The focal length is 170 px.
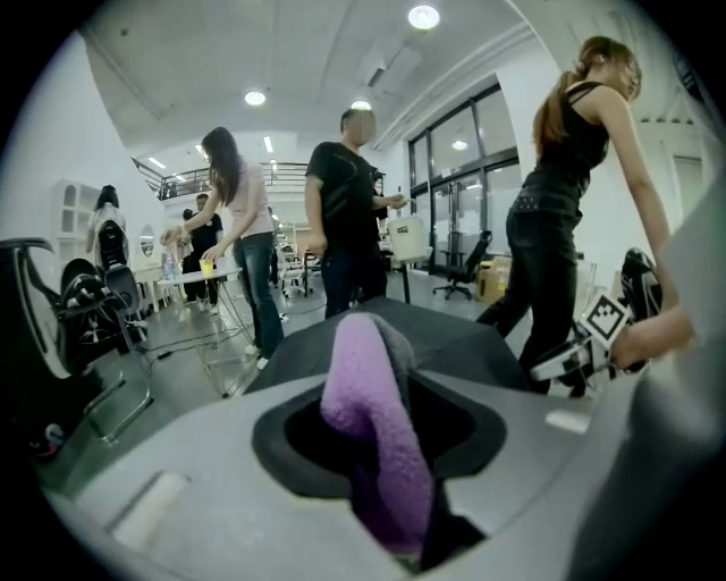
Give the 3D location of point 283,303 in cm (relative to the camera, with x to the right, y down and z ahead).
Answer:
(-129.1, 25.7, 234.1)

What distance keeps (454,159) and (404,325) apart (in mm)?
4909

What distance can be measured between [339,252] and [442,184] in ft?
14.471

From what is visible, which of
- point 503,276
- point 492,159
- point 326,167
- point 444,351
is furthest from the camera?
point 492,159

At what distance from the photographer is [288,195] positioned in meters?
4.523

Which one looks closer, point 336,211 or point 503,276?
point 336,211

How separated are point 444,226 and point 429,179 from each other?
142.7 cm

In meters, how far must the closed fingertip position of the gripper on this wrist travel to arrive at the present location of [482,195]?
4.173

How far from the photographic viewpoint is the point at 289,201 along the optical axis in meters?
4.645

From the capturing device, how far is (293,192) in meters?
4.541

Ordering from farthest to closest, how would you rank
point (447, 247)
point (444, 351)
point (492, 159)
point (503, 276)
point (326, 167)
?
1. point (447, 247)
2. point (492, 159)
3. point (503, 276)
4. point (326, 167)
5. point (444, 351)

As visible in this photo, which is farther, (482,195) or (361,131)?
(482,195)

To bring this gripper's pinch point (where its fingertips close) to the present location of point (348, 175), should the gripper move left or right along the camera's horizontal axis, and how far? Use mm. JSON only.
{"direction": "left", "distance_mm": 128}

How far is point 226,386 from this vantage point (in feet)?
2.519

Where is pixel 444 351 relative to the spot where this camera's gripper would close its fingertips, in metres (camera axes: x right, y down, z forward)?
(0.135, 0.074, 0.196)

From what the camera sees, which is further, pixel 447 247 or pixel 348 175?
pixel 447 247

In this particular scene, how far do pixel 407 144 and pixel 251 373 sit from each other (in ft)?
21.971

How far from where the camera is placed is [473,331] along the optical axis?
35.7 centimetres

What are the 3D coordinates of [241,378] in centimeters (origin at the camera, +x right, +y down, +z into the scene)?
(-82.5, 58.9, 85.3)

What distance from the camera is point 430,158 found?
4.093 m

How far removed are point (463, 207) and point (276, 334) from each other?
4.338 meters

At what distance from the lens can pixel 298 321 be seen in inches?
68.35

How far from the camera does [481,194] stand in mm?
2985

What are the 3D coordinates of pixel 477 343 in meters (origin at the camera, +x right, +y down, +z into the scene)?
(0.223, 0.120, 0.315)

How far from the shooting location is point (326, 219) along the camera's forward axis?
2.900ft

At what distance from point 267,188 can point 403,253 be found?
538.3 cm

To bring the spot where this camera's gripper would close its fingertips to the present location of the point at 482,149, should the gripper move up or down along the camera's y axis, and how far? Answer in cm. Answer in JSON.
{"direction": "up", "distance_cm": 301.9}
